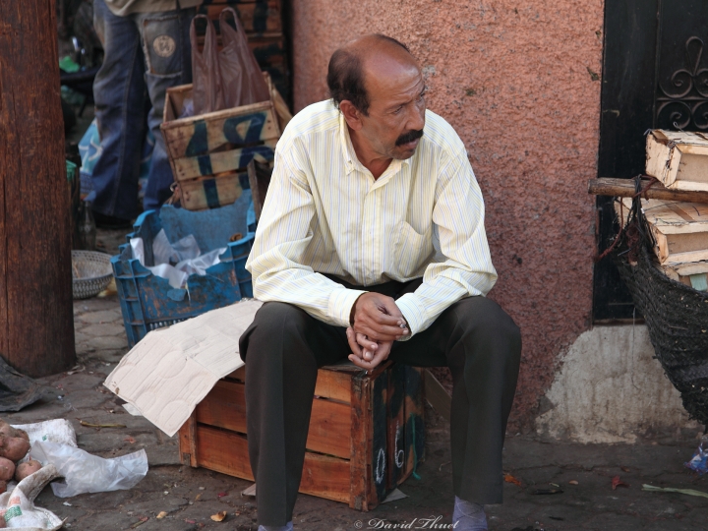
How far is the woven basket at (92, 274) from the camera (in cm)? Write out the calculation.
Opposite edges: (87, 250), (87, 298)
Real span: about 27.9 cm
Span in the image = 298 - 250 = 48 px
Focal length: about 890 px
Depth = focal length * real span / span in the image = 890 * 27.9 / 48 = 517.3 cm
